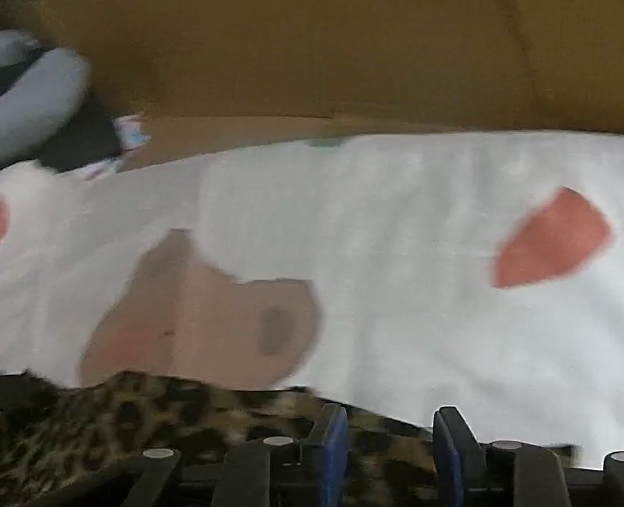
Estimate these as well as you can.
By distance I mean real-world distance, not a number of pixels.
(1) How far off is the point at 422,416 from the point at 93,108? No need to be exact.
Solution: 591mm
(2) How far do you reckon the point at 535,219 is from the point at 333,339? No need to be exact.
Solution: 127mm
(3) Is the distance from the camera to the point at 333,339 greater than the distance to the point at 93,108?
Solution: no
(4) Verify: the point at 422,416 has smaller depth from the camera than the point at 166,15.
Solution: yes
